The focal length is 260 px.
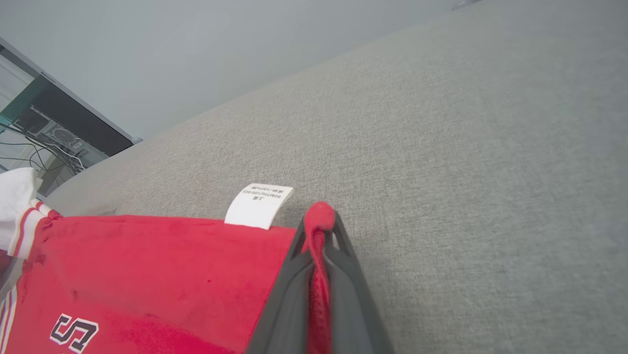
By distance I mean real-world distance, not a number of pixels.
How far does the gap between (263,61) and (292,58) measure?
70mm

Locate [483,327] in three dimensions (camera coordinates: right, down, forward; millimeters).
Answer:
(63, 56, 90)

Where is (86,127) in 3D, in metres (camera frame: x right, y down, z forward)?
(-1.177, -0.257, 1.335)

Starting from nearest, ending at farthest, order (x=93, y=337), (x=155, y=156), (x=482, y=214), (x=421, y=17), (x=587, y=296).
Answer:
1. (x=587, y=296)
2. (x=482, y=214)
3. (x=93, y=337)
4. (x=155, y=156)
5. (x=421, y=17)

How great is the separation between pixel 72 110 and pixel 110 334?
1.64 meters

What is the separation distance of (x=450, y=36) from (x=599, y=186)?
169 millimetres

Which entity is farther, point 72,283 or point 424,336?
point 72,283

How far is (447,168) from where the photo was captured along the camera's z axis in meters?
0.14

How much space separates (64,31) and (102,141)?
991mm

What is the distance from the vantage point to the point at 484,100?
15.5 centimetres

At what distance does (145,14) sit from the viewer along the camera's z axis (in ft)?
1.84

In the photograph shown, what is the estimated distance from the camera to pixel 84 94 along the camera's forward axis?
757 millimetres

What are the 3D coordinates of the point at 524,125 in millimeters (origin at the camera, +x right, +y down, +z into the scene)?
(111, -27, 134)

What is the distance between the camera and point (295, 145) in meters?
0.21

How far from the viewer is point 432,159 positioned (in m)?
0.14

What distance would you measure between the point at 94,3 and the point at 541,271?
0.82m

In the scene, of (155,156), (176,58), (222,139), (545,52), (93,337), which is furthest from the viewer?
(176,58)

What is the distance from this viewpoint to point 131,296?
0.14 metres

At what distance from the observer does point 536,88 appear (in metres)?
0.15

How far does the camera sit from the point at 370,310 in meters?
0.06

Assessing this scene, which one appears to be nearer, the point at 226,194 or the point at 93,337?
the point at 93,337

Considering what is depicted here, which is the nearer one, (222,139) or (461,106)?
(461,106)

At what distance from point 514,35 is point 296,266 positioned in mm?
226
